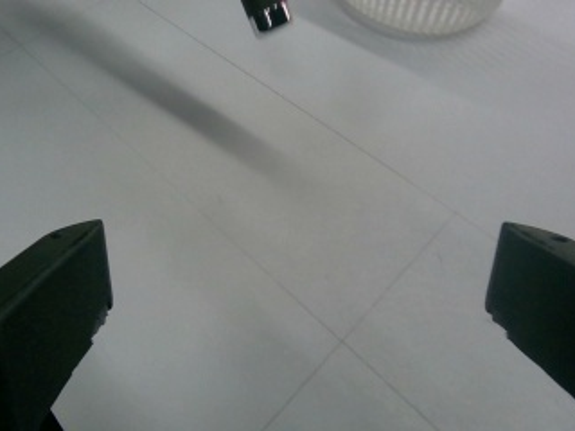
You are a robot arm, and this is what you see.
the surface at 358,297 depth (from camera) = 18.8 cm
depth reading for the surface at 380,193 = 21.6 cm
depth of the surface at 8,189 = 21.4 cm
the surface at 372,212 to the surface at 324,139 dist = 5.5 cm
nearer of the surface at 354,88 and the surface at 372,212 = the surface at 372,212
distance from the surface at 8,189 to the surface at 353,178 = 19.7 cm
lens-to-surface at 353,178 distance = 22.1 cm
